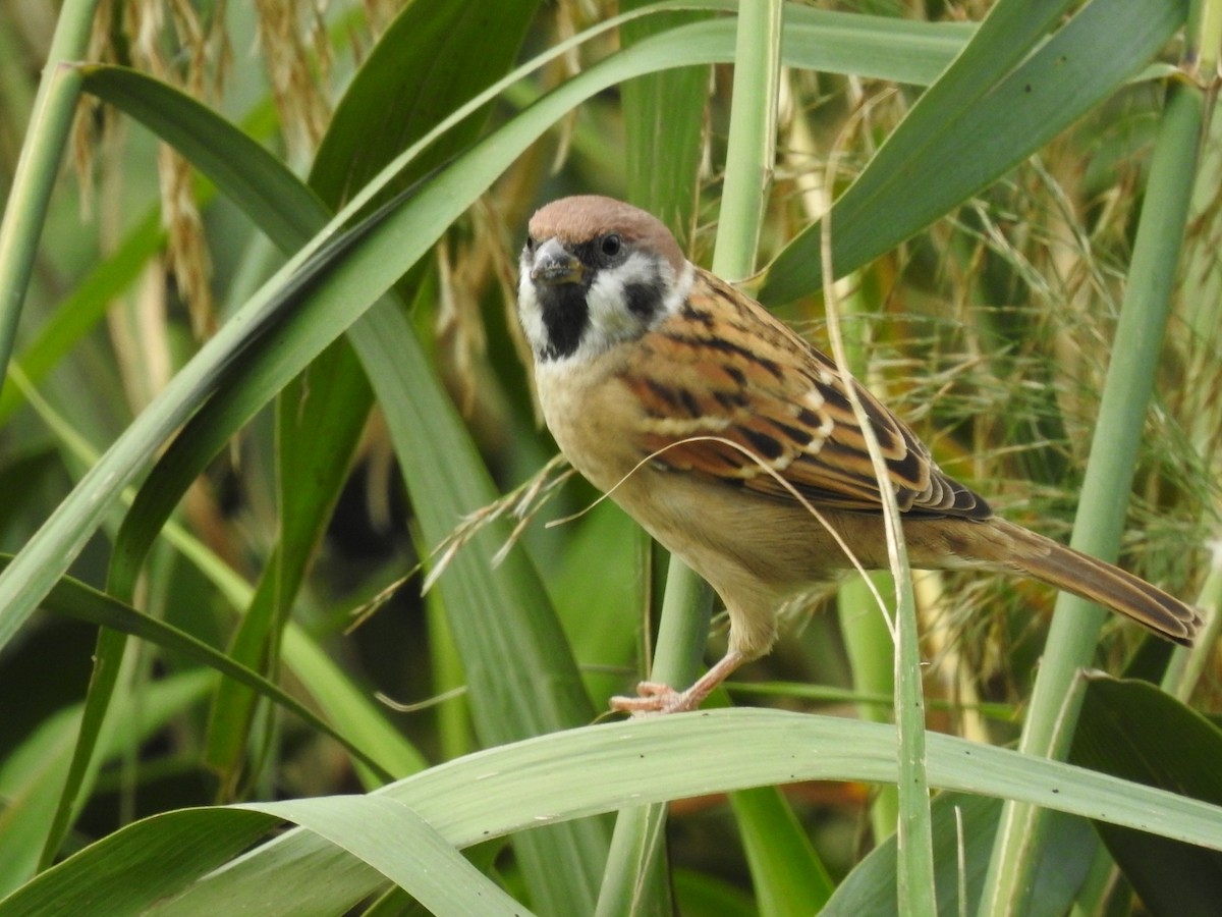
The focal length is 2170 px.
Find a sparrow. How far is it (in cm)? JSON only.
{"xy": [747, 440], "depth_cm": 37.3}
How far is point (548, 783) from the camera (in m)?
0.27
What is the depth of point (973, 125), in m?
0.30
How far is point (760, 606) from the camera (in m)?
0.38
